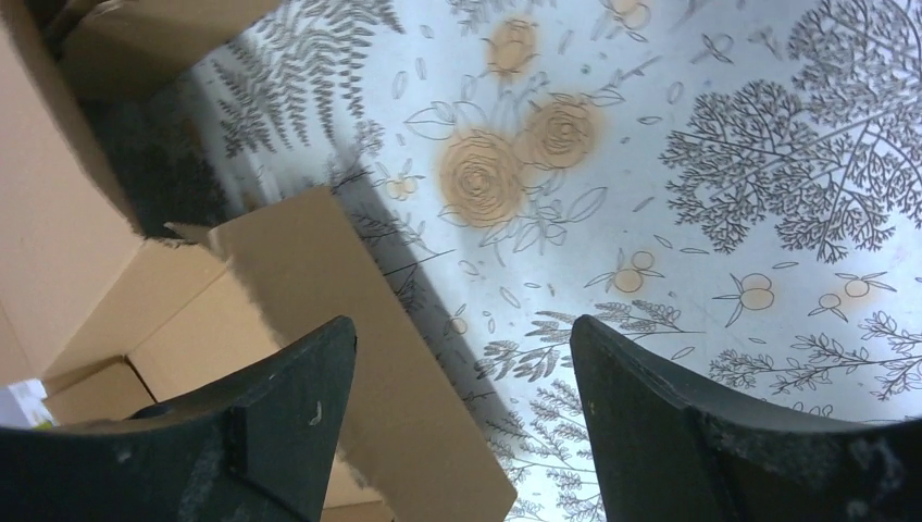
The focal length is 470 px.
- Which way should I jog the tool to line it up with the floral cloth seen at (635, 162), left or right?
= right
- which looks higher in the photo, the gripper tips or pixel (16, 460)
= The gripper tips
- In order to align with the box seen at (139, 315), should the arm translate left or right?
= left
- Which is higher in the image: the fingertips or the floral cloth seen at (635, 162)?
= The floral cloth seen at (635, 162)
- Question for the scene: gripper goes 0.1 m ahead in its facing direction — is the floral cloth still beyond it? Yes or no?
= No
